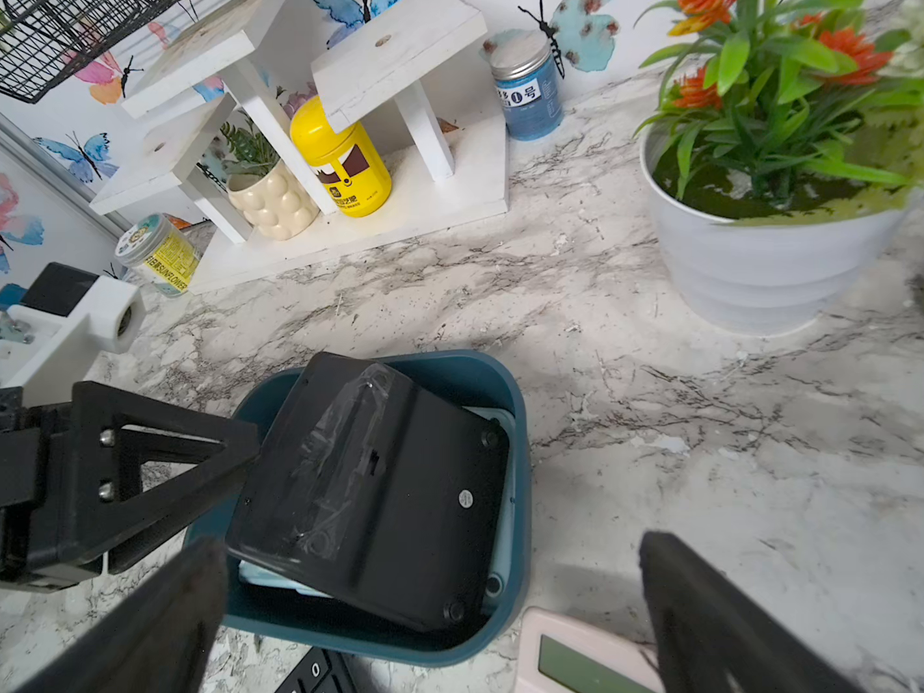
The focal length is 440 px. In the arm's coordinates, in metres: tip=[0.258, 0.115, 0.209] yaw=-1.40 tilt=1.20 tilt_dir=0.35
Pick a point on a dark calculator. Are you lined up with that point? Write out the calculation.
Dark calculator: at (382, 489)
Going straight down, the gripper lands at: (564, 643)
Error right in the image ≈ -0.076 m
Error up in the image ≈ 0.061 m
Image right, in the arm's axes = (cos(yaw), sin(yaw)) = (cos(-1.40), sin(-1.40)) = (0.170, -0.985)
Image up, in the arm's axes = (-sin(yaw), cos(yaw)) = (0.985, 0.170)
Move = error right * image right + error up * image up = -0.076 * (0.170, -0.985) + 0.061 * (0.985, 0.170) = (0.047, 0.085) m
Target = tip + move = (0.258, 0.115) + (0.047, 0.085) = (0.305, 0.200) m
Length of the move = sqrt(0.047^2 + 0.085^2) = 0.097 m
Lined up (within 0.02 m)? 0.097 >= 0.02, so no
